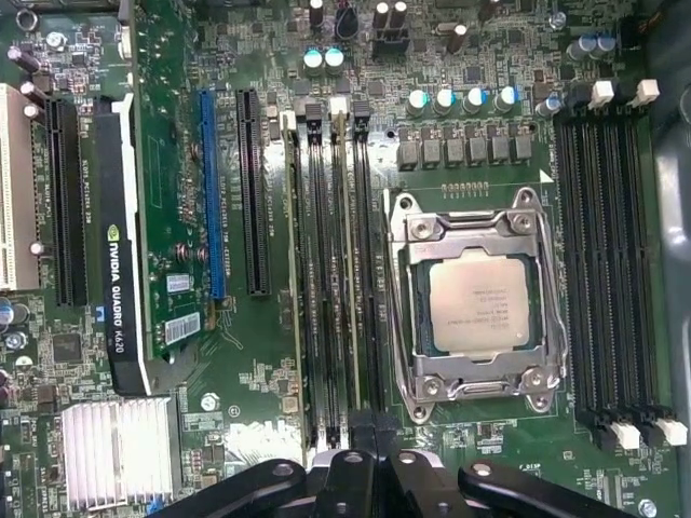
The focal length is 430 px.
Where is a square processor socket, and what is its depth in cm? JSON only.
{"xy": [478, 290], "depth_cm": 18.7}
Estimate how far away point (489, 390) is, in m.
0.189
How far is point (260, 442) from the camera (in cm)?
19.0
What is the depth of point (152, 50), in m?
0.132
